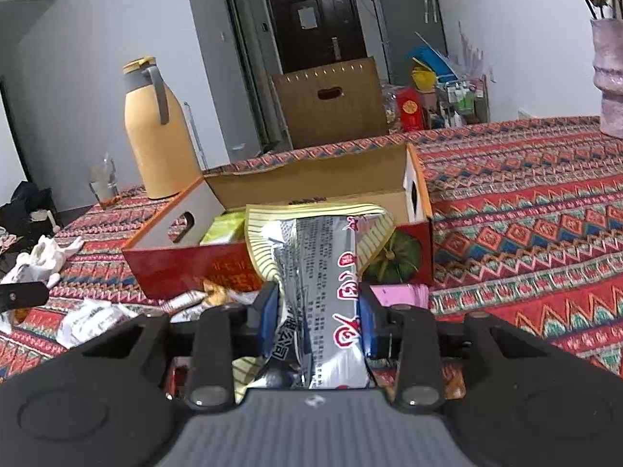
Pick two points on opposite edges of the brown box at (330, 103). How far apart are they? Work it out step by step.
Physical size: about 37.5 cm
Edges: (282, 112), (381, 95)
Apparent size = sqrt((381 - 282)^2 + (112 - 95)^2) = 100 px
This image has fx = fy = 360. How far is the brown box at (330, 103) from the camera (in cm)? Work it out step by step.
Depth = focal length * physical size / apparent size = 360 * 37.5 / 100 = 135.0 cm
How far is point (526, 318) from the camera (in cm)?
24.3
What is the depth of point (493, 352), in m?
0.066
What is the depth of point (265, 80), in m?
4.174
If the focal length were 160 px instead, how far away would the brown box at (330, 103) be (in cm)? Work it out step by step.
Depth = focal length * physical size / apparent size = 160 * 37.5 / 100 = 60.0 cm
